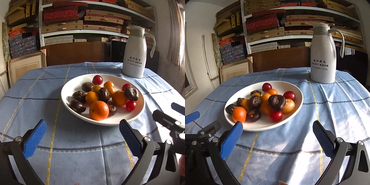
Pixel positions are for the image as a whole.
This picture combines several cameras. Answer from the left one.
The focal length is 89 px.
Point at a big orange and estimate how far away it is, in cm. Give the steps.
Pixel: (99, 110)
Edge pixels: (89, 110), (109, 110)
Span in the image = 109 - 89 = 20 px
Actual span: about 4.2 cm
Distance from the camera = focal length * actual span / span in the image = 89 * 4.2 / 20 = 18.7 cm
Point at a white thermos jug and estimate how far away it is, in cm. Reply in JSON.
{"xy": [134, 52], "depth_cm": 36.6}
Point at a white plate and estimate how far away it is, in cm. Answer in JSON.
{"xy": [69, 88], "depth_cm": 29.0}
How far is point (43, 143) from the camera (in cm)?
16.0
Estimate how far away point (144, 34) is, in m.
0.30
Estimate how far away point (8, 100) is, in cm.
27.0
